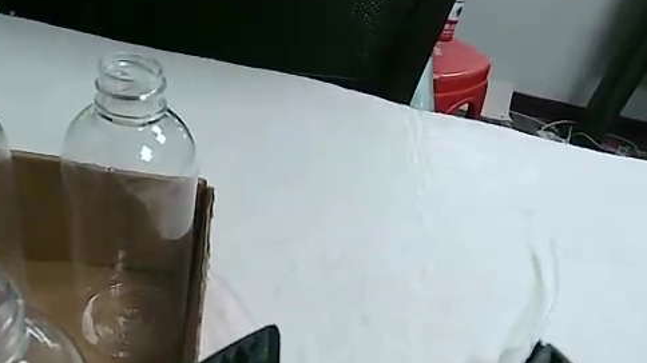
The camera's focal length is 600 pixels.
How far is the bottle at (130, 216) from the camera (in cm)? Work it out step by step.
Physical size: about 3.6 cm
Opposite edges: (71, 212), (191, 221)
Apparent size = sqrt((191 - 71)^2 + (221 - 212)^2) = 120 px
Depth = focal length * physical size / apparent size = 600 * 3.6 / 120 = 18.0 cm
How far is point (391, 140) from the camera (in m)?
0.385
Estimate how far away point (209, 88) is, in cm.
38.6
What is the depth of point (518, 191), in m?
0.373
